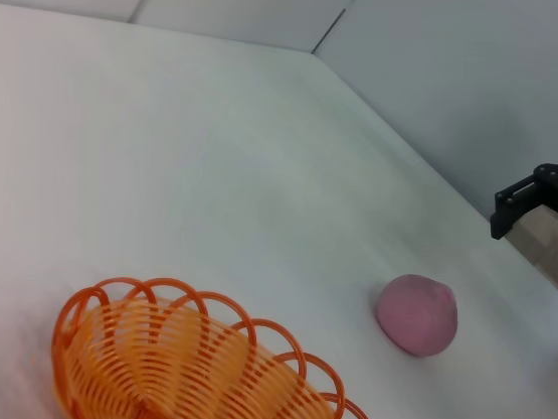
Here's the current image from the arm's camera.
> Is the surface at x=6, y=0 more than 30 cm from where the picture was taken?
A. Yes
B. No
A
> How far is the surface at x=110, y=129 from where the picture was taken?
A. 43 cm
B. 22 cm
A
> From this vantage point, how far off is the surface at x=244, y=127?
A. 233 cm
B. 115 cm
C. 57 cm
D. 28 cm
C
